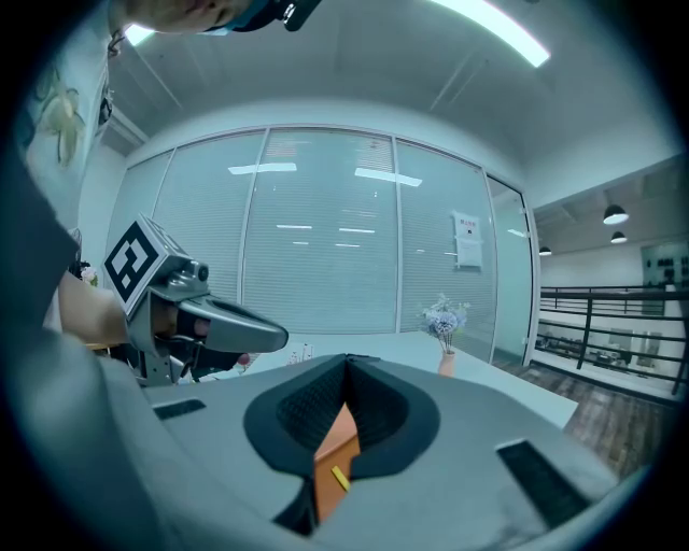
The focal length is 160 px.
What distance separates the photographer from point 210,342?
10.7cm

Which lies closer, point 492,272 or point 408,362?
point 408,362

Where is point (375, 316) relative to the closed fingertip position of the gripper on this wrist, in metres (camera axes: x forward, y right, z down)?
(0.995, 0.217, 0.258)

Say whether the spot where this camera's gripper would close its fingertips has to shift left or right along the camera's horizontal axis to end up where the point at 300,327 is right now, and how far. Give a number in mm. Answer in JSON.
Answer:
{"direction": "left", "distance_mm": 291}

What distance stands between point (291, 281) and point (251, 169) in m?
0.971

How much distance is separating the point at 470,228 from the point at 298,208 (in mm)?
1499

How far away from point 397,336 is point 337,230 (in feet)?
2.753

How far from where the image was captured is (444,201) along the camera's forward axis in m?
1.236

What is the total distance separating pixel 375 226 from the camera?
1141 millimetres

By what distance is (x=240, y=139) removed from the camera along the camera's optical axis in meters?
1.068

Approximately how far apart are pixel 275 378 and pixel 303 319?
3.439 feet

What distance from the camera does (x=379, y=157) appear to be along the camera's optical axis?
1.188 metres

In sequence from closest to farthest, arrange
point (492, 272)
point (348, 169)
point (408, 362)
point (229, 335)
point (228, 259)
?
1. point (229, 335)
2. point (408, 362)
3. point (228, 259)
4. point (348, 169)
5. point (492, 272)

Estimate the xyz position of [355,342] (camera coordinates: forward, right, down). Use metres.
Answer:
(0.911, 0.063, 0.415)

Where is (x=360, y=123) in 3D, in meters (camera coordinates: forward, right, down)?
(1.218, 0.143, -1.424)

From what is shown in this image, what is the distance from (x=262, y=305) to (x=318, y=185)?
0.946 meters

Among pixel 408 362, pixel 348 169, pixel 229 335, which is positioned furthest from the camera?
pixel 348 169

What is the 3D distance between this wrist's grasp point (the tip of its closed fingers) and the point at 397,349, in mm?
860

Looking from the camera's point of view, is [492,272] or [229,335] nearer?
[229,335]

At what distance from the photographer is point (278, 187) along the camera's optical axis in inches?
42.50

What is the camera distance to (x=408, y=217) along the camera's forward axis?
3.875 feet

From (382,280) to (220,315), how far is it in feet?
3.524

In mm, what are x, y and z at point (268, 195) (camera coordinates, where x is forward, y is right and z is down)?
(1069, -565, -571)

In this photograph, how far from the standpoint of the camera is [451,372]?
0.436m

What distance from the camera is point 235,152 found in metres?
1.058

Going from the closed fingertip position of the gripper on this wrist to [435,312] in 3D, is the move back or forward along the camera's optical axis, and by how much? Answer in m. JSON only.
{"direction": "forward", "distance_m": 0.298}
